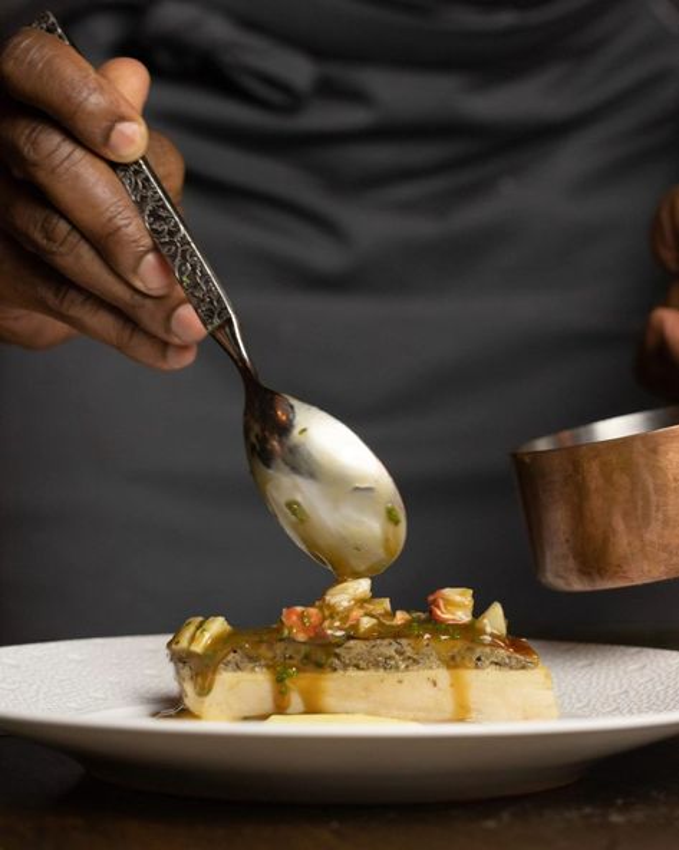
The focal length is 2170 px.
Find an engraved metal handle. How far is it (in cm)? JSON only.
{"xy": [175, 241], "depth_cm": 68.1}
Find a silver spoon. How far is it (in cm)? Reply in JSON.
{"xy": [274, 421], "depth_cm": 68.0}
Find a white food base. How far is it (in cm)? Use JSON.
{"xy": [379, 695], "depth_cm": 62.1}
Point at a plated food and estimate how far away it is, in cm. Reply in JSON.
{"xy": [363, 662], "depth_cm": 62.0}
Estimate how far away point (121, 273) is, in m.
0.714
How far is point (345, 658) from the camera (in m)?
0.620
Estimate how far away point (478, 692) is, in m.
0.624
